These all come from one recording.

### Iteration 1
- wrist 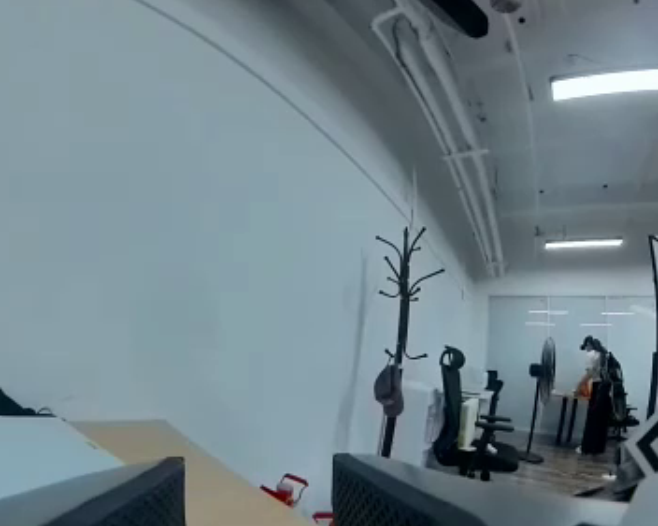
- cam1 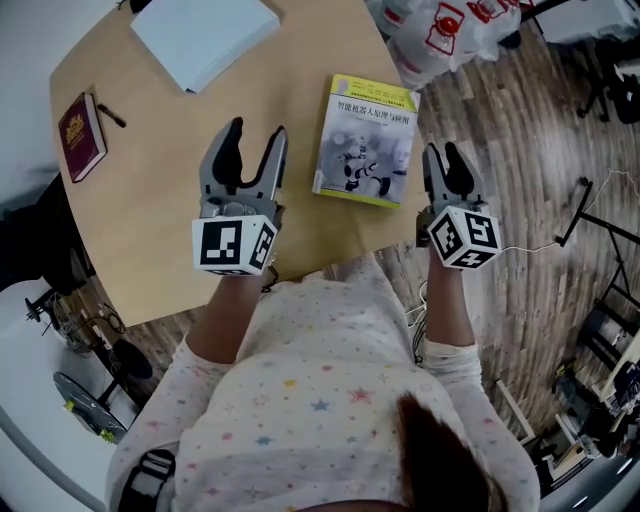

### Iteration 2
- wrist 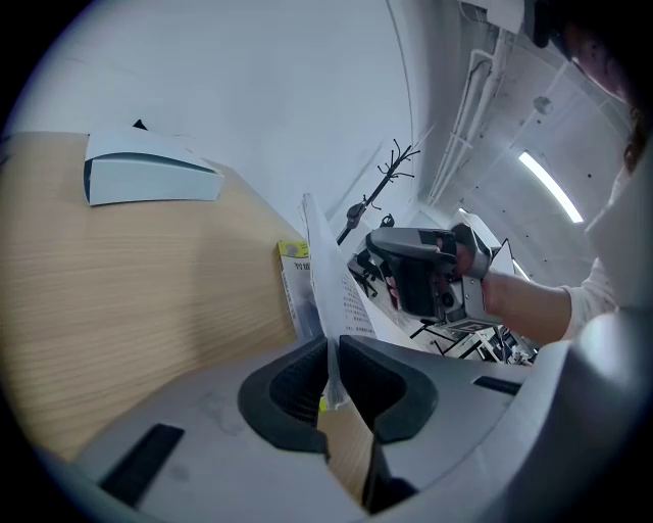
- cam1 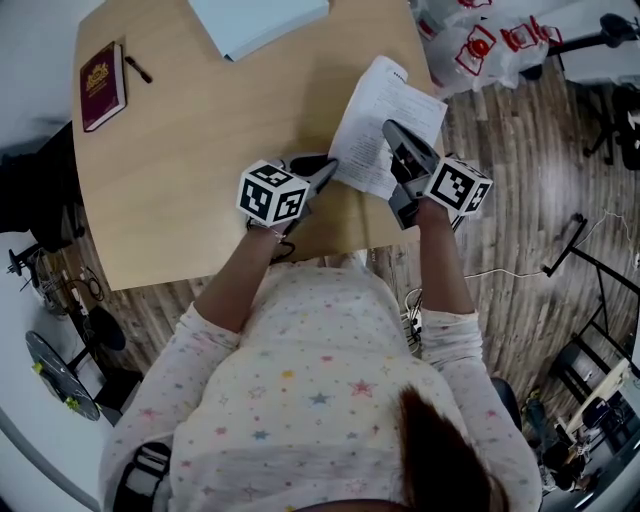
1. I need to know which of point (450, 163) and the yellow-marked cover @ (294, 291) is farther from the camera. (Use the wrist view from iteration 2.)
Point (450, 163)
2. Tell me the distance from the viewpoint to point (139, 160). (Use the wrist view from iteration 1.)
About 66.0 cm
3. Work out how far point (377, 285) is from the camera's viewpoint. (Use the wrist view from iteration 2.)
About 265.6 cm
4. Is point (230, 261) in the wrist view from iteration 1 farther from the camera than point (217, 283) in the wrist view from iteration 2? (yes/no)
Yes
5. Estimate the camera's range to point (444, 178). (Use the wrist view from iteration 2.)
About 264.9 cm
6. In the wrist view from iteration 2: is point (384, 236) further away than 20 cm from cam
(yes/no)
No
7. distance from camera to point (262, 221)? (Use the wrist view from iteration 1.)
About 102.7 cm
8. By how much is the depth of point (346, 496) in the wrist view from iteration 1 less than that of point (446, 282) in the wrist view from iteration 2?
8.5 cm
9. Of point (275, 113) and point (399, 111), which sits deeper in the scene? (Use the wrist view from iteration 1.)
Point (399, 111)
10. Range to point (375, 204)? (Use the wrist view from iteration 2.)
About 210.3 cm
